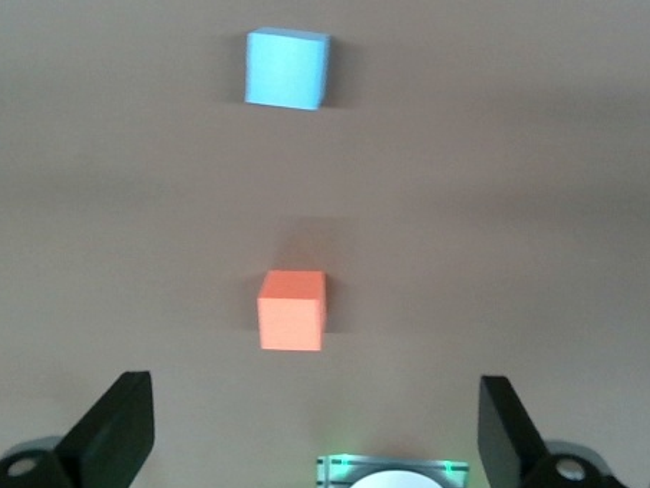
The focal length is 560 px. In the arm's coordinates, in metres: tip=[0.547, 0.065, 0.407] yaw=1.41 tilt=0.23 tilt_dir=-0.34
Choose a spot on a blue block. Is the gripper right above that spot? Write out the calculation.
Blue block: at (286, 61)
Where the gripper would land: (358, 109)
Offset right in the picture ≈ -0.059 m
Offset up in the picture ≈ 0.054 m
Picture right, in the arm's axes = (cos(yaw), sin(yaw)) = (cos(1.41), sin(1.41)) = (0.160, 0.987)
Picture up, in the arm's axes = (-sin(yaw), cos(yaw)) = (-0.987, 0.160)
Move = offset right · picture right + offset up · picture up = -0.059 · (0.160, 0.987) + 0.054 · (-0.987, 0.160) = (-0.063, -0.050) m
Target = tip + move = (0.547, 0.065) + (-0.063, -0.050) = (0.484, 0.015) m
Distance to move = √((-0.063)² + (-0.050)²) = 0.080 m
Lined up (within 0.02 m)? 0.080 ≥ 0.02, so no
